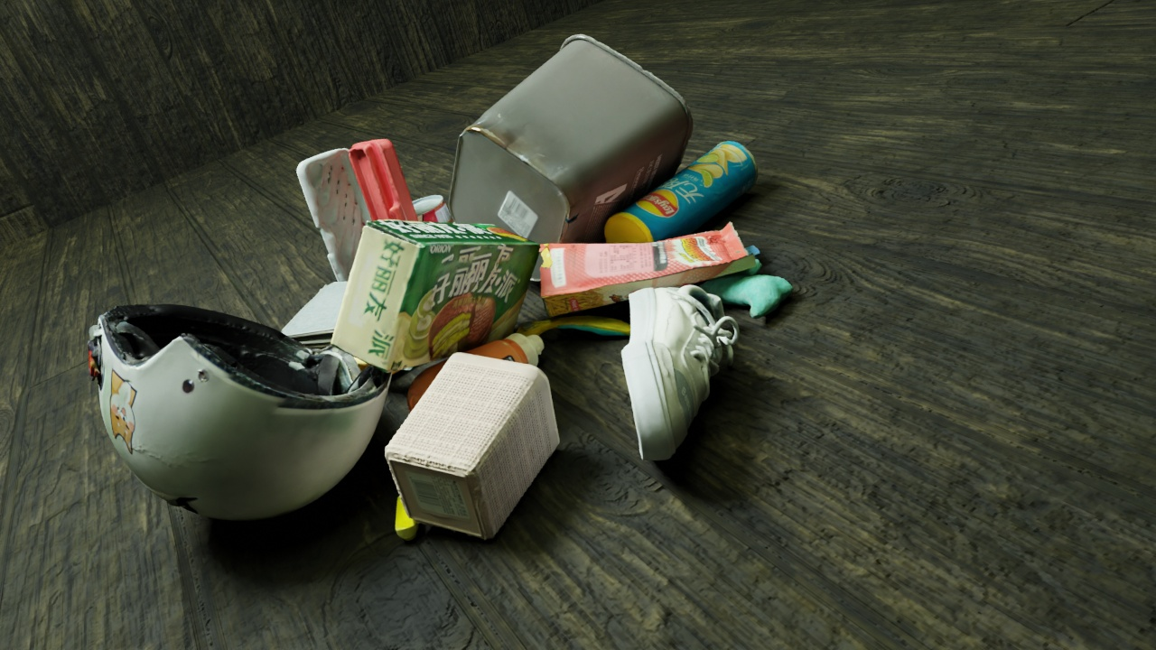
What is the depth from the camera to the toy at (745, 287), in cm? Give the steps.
Opposite edges: (699, 285), (792, 289)
Real size parallel to the image plane ≈ 9.0 cm
Size in pixels = √((792 - 699)² + (289 - 285)²) = 93 px
Focal length ≈ 830 px
Depth = focal length · real size / size in pixels = 830 · 9.0 / 93 = 80.3 cm
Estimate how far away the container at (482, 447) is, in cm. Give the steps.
Opposite edges: (529, 364), (418, 523)
Real size parallel to the image plane ≈ 14.8 cm
Size in pixels = √((529 - 418)² + (523 - 364)²) = 194 px
Depth = focal length · real size / size in pixels = 830 · 14.8 / 194 = 63.3 cm
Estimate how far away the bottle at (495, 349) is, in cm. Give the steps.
Opposite edges: (407, 391), (544, 343)
Real size parallel to the image plane ≈ 13.5 cm
Size in pixels = √((544 - 407)² + (391 - 343)²) = 145 px
Depth = focal length · real size / size in pixels = 830 · 13.5 / 145 = 77.3 cm
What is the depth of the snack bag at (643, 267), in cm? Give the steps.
Opposite edges: (540, 282), (754, 256)
Real size parallel to the image plane ≈ 21.7 cm
Size in pixels = √((754 - 540)² + (282 - 256)²) = 216 px
Depth = focal length · real size / size in pixels = 830 · 21.7 / 216 = 83.4 cm
